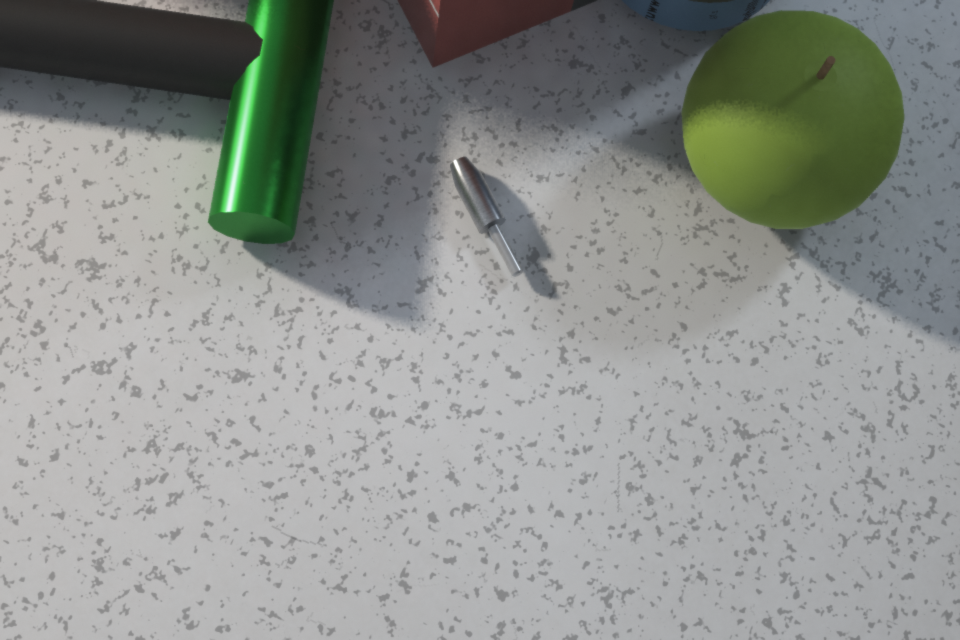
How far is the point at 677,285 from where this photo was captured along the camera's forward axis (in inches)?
19.17

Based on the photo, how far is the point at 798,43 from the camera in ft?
1.467

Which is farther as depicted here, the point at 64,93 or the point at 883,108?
the point at 64,93

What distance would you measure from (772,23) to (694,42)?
6.0cm

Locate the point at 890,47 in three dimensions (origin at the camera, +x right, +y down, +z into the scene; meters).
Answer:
(0.140, -0.093, 0.518)

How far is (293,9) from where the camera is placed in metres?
0.475

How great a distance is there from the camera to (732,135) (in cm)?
44.9

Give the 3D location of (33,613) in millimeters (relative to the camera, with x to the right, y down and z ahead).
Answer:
(-129, 85, 441)

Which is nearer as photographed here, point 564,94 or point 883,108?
point 883,108

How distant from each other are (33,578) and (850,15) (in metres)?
0.323

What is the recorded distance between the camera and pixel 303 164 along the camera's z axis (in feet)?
1.546

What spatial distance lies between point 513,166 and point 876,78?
0.385ft

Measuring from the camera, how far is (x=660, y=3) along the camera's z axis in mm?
496

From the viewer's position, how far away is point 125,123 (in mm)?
488

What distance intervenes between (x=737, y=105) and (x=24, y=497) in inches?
9.45

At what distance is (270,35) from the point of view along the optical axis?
0.472 metres

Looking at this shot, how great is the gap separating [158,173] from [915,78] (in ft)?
0.834

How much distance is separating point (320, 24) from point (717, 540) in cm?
20.3

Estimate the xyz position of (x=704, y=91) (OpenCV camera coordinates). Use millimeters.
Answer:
(67, -69, 457)

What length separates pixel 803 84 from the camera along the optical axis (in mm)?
442
